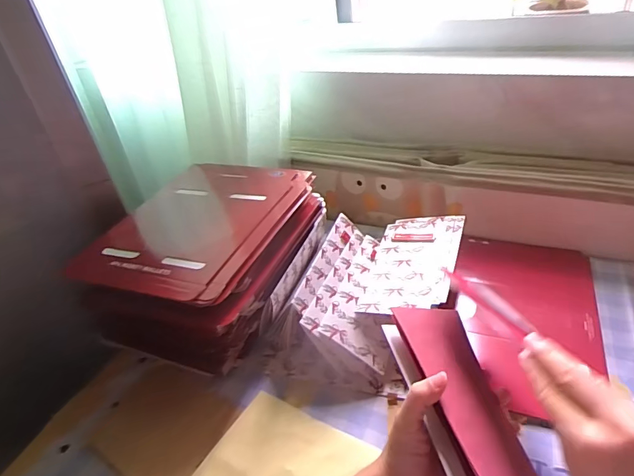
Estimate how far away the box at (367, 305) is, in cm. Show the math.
Edge pixels: (345, 215), (345, 382)
Real size ≈ 21.3 cm
Size in the image = 382 − 215 = 167 px
Focal length ≈ 420 px
Depth = focal length × real size / size in the image = 420 × 21.3 / 167 = 53.6 cm
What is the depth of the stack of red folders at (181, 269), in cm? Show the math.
Edge pixels: (246, 166), (143, 353)
Real size ≈ 29.0 cm
Size in the image = √((246 − 143)² + (353 − 166)²) = 213 px
Depth = focal length × real size / size in the image = 420 × 29.0 / 213 = 57.2 cm
